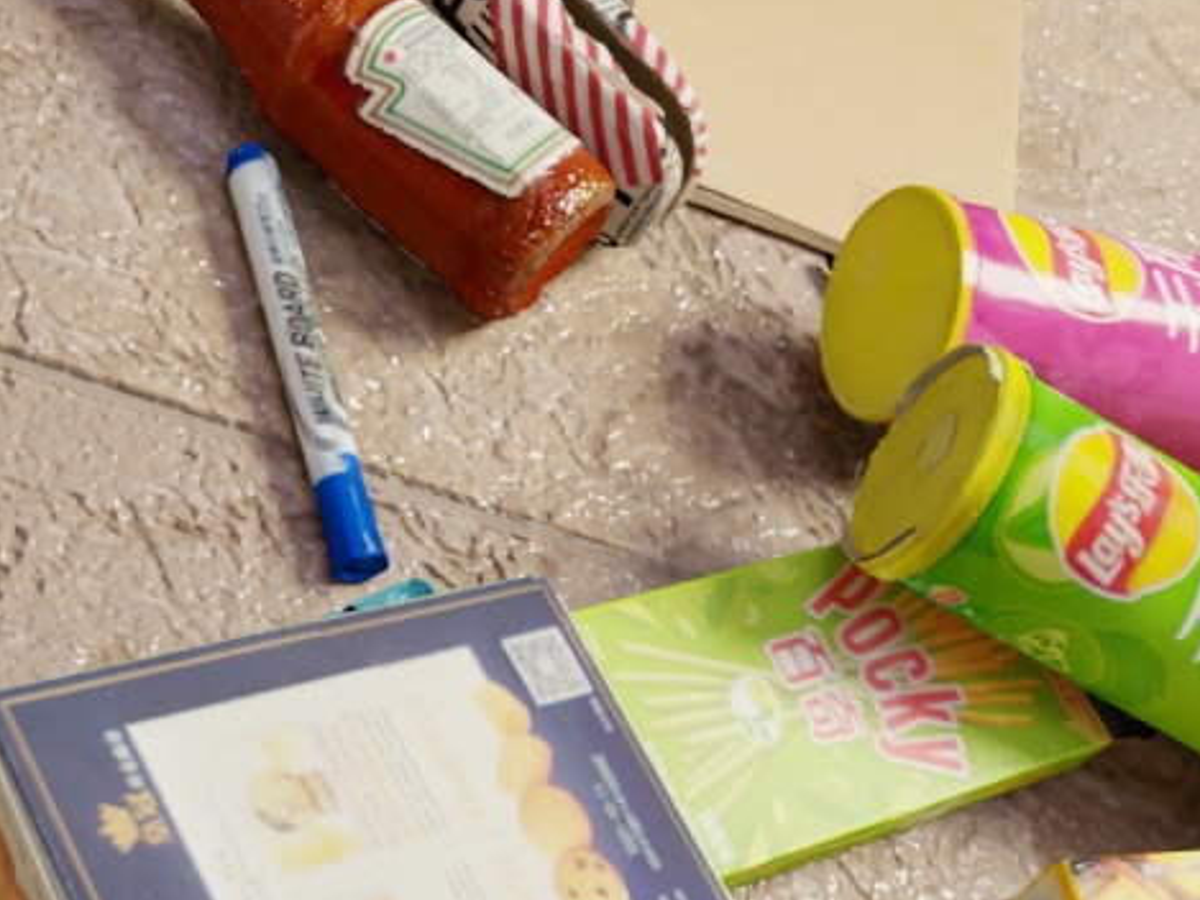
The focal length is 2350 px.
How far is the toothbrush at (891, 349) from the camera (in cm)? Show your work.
Edge pixels: (940, 195), (1100, 726)
Physical size across the view ≈ 17.5 cm
Size in pixels = √((1100 - 940)² + (726 - 195)²) = 555 px
Depth = focal length × physical size / size in pixels = 2350 × 17.5 / 555 = 74.1 cm
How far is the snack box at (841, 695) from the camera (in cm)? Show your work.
Edge pixels: (691, 830), (1082, 691)
Physical size across the view ≈ 11.9 cm
Size in pixels = √((1082 - 691)² + (830 - 691)²) = 415 px
Depth = focal length × physical size / size in pixels = 2350 × 11.9 / 415 = 67.4 cm
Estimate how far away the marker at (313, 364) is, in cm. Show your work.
Edge pixels: (244, 142), (366, 582)
Physical size across the view ≈ 13.2 cm
Size in pixels = √((366 - 244)² + (582 - 142)²) = 457 px
Depth = focal length × physical size / size in pixels = 2350 × 13.2 / 457 = 67.9 cm
